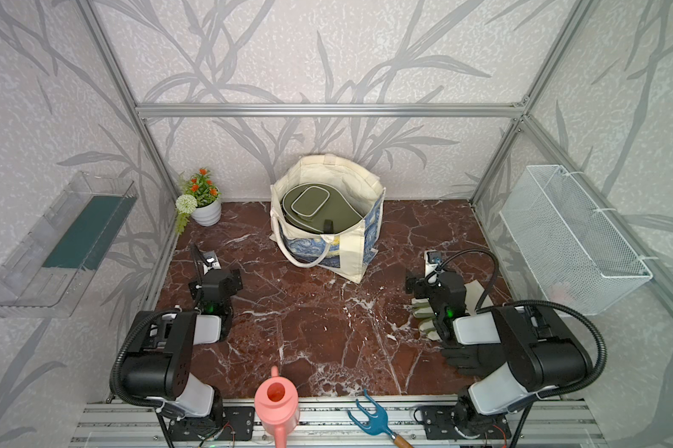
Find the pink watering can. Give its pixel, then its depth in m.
(277, 410), 0.669 m
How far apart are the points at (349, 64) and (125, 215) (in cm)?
71.6
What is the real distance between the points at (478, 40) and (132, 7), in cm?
89.0
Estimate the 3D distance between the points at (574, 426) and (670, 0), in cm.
92.9
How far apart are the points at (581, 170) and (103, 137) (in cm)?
125.3
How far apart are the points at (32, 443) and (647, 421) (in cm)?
126.3
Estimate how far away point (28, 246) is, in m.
0.63
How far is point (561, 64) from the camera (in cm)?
84.2
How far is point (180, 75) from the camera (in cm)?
89.3
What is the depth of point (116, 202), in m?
0.72
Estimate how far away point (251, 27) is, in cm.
81.0
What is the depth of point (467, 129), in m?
1.04
